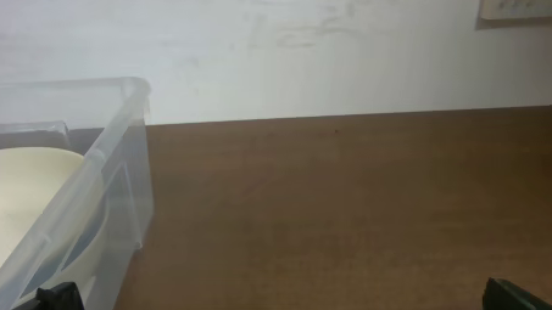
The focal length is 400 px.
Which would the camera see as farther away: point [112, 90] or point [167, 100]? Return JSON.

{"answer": "point [167, 100]"}

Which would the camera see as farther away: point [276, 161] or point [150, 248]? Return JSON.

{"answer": "point [276, 161]"}

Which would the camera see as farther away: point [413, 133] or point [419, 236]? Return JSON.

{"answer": "point [413, 133]"}

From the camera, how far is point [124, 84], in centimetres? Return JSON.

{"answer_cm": 37.9}

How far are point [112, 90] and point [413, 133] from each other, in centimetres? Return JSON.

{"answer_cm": 40.0}

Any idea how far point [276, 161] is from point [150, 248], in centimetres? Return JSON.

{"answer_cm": 19.9}

